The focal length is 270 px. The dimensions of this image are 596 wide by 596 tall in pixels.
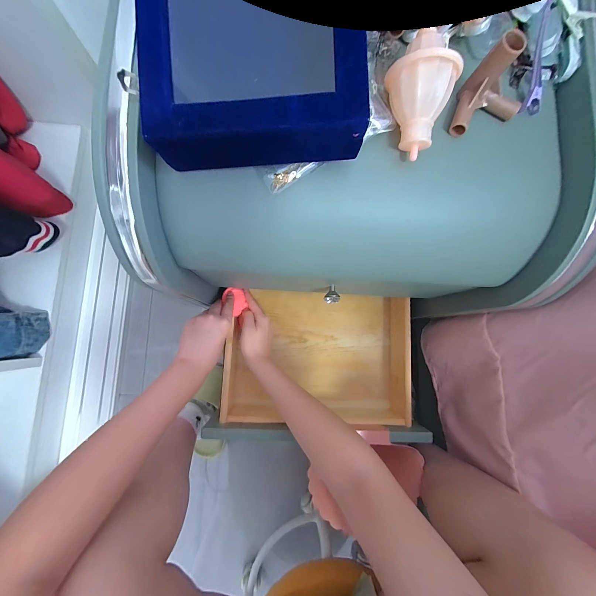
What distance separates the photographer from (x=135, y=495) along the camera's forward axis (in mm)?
294

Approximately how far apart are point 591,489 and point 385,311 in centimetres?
34.8

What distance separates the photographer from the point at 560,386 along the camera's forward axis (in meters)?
0.301

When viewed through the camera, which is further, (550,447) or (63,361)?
(63,361)

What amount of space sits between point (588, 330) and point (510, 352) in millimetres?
89

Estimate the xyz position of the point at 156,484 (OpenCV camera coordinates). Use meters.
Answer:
(-0.175, 0.230, 0.327)

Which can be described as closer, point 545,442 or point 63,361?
point 545,442

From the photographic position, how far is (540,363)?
1.045 feet

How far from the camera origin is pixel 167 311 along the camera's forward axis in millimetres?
671

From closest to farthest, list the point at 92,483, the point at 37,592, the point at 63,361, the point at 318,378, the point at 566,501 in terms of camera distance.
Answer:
the point at 37,592 < the point at 92,483 < the point at 566,501 < the point at 318,378 < the point at 63,361

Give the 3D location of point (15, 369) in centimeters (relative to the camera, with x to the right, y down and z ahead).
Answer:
(-52.8, 13.4, 49.6)

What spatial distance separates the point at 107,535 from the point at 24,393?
18.40 inches

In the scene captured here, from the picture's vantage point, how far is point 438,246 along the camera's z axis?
0.328m

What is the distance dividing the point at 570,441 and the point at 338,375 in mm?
323

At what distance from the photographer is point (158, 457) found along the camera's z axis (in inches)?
14.47

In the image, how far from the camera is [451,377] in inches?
17.96

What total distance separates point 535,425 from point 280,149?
42.5cm

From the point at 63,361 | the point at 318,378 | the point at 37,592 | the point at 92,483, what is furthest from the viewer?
the point at 63,361

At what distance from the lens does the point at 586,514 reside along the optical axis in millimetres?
276

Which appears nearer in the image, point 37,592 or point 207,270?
point 37,592

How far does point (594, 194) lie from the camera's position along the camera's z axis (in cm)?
23.1

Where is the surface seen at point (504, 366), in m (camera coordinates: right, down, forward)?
(0.283, 0.094, 0.363)

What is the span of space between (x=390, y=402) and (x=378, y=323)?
0.508 feet
